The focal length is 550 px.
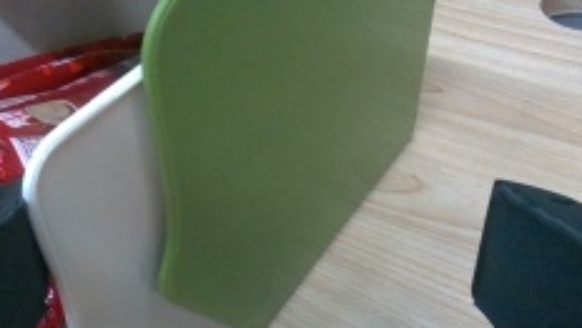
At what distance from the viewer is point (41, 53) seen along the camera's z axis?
0.19 m

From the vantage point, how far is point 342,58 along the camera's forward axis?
156 millimetres

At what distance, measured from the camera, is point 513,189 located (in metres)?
0.10

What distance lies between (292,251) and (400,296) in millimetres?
44

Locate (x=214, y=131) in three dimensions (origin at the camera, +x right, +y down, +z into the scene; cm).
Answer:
(-1.6, -0.7, 11.3)

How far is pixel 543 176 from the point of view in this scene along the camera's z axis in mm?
235

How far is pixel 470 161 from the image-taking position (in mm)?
242

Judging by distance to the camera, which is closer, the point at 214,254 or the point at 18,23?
the point at 214,254

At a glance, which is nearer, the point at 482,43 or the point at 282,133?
the point at 282,133

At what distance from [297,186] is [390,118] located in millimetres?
65

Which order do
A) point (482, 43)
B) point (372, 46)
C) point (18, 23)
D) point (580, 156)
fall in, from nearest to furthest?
1. point (372, 46)
2. point (18, 23)
3. point (580, 156)
4. point (482, 43)

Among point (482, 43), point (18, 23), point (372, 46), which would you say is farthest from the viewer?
point (482, 43)

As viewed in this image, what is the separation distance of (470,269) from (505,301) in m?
0.11

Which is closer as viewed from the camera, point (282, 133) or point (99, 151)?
point (99, 151)

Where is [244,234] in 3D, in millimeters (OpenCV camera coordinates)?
(-13, 19, 143)

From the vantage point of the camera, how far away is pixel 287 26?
12.3 cm

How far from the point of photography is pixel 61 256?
8.4 cm

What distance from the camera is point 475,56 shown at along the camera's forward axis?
0.30 meters

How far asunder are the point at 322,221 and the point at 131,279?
0.10 metres

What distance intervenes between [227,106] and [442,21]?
24.0cm

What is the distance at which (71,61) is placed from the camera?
0.630 feet

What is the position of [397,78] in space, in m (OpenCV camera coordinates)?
(0.037, -0.030, 0.203)

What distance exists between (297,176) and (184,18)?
76 millimetres
